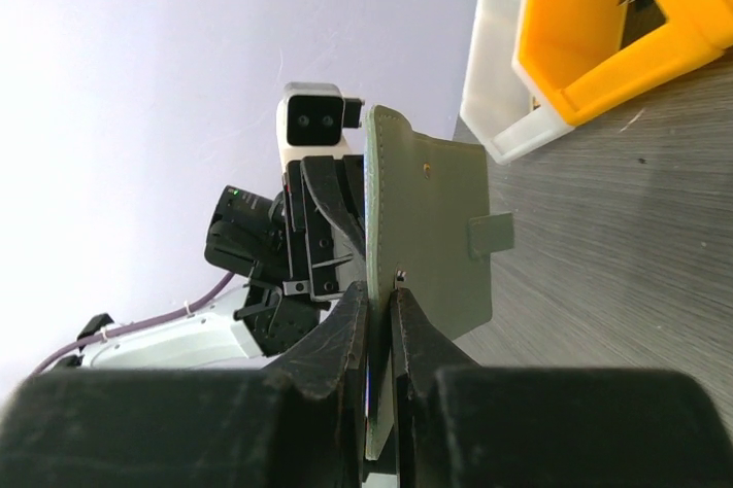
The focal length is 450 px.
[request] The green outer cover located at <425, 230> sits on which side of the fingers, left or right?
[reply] right
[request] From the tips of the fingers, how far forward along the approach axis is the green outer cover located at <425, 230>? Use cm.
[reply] 3.1 centimeters
